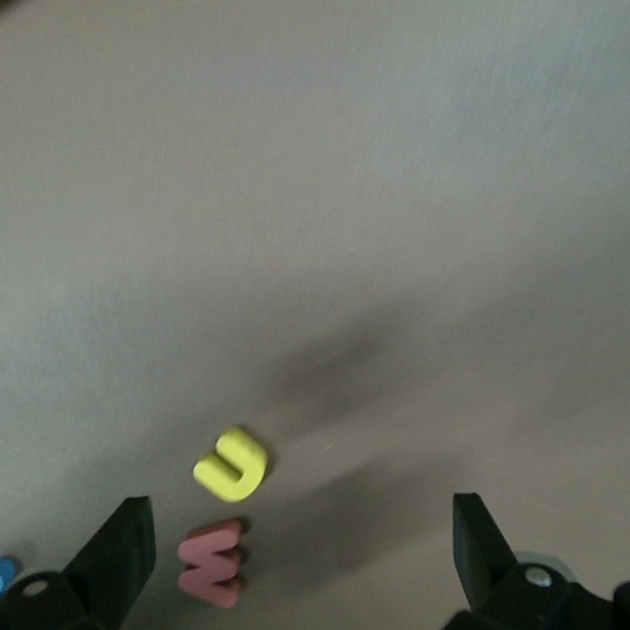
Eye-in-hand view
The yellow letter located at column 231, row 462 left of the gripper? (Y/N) Y
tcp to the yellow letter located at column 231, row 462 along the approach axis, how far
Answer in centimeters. Approx. 4.2 centimeters.
